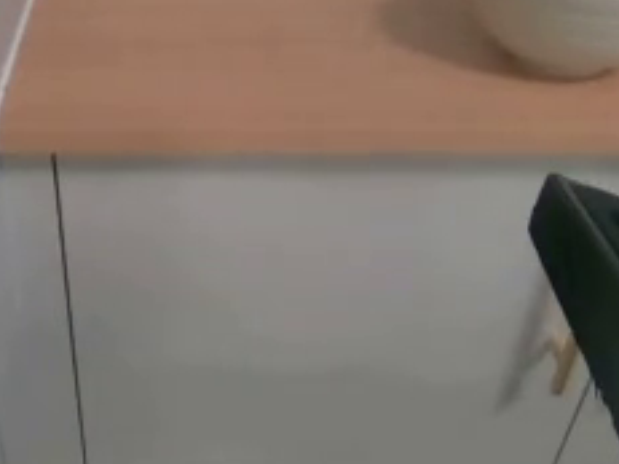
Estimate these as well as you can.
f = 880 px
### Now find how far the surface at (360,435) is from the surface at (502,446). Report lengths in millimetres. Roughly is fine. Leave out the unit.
111

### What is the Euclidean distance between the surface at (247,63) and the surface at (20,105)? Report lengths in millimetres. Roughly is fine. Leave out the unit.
157

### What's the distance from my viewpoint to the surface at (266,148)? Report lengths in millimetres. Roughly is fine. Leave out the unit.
488

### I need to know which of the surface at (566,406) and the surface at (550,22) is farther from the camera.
surface at (566,406)

